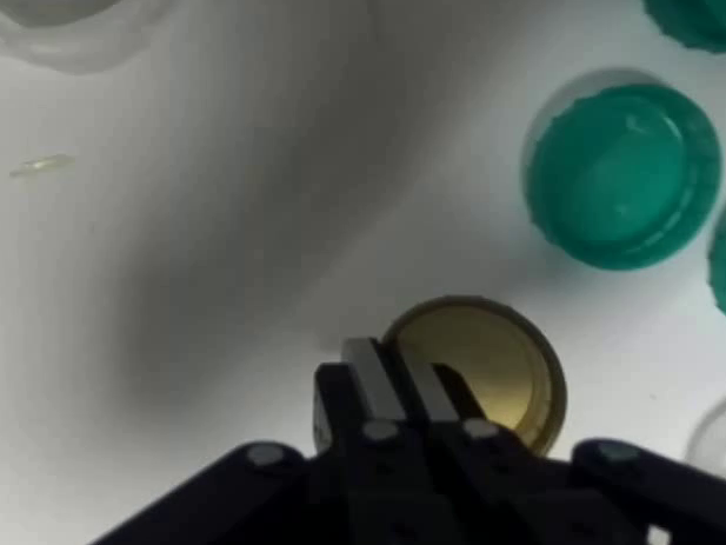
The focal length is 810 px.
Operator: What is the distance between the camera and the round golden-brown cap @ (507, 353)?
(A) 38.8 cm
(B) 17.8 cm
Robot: B
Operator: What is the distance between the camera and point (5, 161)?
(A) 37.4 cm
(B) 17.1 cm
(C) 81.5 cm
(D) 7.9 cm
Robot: B
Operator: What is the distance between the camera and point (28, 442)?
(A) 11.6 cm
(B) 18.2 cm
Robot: B
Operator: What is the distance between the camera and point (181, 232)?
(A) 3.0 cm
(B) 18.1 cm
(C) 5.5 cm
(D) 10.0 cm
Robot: B
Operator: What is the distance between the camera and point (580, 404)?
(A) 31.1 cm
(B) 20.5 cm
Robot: B
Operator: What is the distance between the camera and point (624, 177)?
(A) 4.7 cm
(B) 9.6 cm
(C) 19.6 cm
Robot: C
